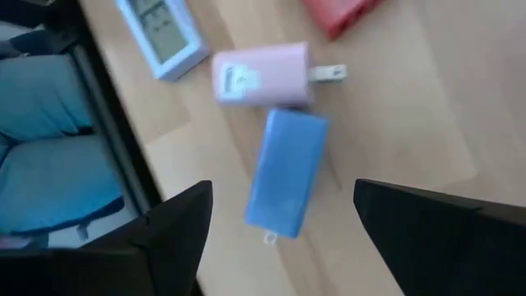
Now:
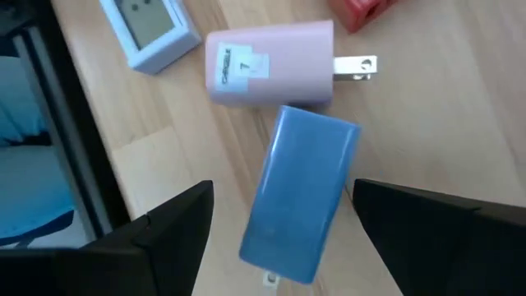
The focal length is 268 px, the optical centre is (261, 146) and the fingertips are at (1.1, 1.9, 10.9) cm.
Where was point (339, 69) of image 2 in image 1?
[316, 75]
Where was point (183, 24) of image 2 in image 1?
[195, 41]
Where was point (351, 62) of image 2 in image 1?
[326, 69]
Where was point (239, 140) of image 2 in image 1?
[244, 132]
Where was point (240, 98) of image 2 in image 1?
[239, 103]
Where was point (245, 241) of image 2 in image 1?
[247, 209]
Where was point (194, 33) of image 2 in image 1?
[203, 48]
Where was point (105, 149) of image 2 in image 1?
[139, 143]
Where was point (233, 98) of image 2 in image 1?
[234, 103]
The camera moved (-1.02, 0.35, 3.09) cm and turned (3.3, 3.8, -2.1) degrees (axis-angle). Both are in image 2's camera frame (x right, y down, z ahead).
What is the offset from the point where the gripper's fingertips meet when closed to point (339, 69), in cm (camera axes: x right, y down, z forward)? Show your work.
Same point in image 1: (316, 75)
Lens distortion: small
With the camera's turn undone = (316, 75) rotated by (-3.3, -3.8, 2.1) degrees = (299, 94)
Disparity in x = 299 - 339 = -40 px
Pixels from centre = 299 - 261 = 38 px
Depth = (focal length * move right - pixels from centre * move ahead) / disparity = (268 * (-1.02) - 38 * 3.09) / (-40) = (-273.36 - 117.42) / (-40) = -390.78 / (-40) = 9.8 cm
Right of the camera = (x - centre x) * depth / focal length = (339 - 261) * 9.8 / 268 = 2.9 cm
Down from the camera = (y - centre y) * depth / focal length = (69 - 146) * 9.8 / 268 = -2.8 cm
Offset = (right, down, depth) - fingertips = (2.9, -2.8, 9.8) - (1.1, 1.9, 10.9) = (1.8, -4.7, -1.1) cm
Between the fingers? no
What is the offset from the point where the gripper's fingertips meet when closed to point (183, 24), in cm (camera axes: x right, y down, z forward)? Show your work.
Same point in image 1: (195, 41)
Lens distortion: small
With the camera's turn undone = (195, 41) rotated by (-3.3, -3.8, 2.1) degrees = (181, 54)
Disparity in y = 54 - 24 = 30 px
Pixels from centre = 54 - 146 = -92 px
Depth = (focal length * move down - pixels from centre * move ahead) / disparity = (268 * 0.35 - (-92) * 3.09) / 30 = (93.8 - (-284.28)) / 30 = 378.08 / 30 = 12.6 cm
Right of the camera = (x - centre x) * depth / focal length = (183 - 261) * 12.6 / 268 = -3.7 cm
Down from the camera = (y - centre y) * depth / focal length = (24 - 146) * 12.6 / 268 = -5.7 cm
Offset = (right, down, depth) - fingertips = (-3.7, -5.7, 12.6) - (1.1, 1.9, 10.9) = (-4.8, -7.6, 1.7) cm
Between the fingers? no
